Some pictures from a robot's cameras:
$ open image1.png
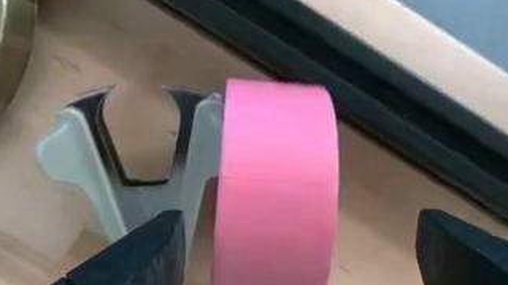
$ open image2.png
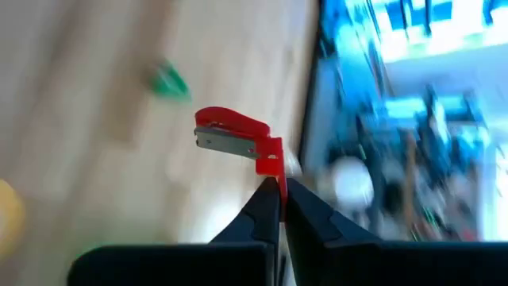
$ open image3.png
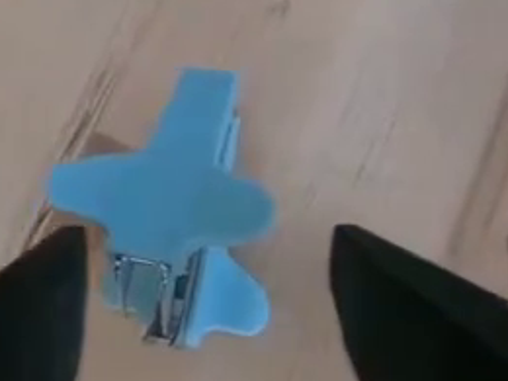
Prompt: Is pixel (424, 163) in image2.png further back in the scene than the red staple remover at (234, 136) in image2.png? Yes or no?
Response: Yes.

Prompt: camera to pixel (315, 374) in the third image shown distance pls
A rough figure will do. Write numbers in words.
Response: Fourteen centimetres.

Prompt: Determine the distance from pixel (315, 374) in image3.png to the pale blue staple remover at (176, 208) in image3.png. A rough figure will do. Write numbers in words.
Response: Five centimetres.

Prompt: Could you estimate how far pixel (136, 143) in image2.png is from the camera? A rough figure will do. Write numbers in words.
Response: Twenty-five centimetres.

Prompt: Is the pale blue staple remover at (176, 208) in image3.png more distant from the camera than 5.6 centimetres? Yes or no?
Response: Yes.

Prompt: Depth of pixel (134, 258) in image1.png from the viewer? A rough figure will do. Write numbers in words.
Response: Eight centimetres.

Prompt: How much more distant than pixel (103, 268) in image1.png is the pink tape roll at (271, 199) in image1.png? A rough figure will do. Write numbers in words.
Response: Three centimetres.

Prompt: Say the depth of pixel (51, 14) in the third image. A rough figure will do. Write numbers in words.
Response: Sixteen centimetres.

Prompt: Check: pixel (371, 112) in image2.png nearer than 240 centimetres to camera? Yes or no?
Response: No.

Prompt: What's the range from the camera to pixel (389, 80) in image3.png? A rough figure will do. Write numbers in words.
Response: Fifteen centimetres.

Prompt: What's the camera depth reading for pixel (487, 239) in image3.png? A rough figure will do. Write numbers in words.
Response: Fourteen centimetres.

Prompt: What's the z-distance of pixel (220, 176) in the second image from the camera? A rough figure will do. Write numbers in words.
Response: Thirty-four centimetres.

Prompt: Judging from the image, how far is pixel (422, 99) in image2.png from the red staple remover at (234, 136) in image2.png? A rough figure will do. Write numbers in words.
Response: Four hundred twelve centimetres.

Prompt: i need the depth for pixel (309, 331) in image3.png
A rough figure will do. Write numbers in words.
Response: Fourteen centimetres.

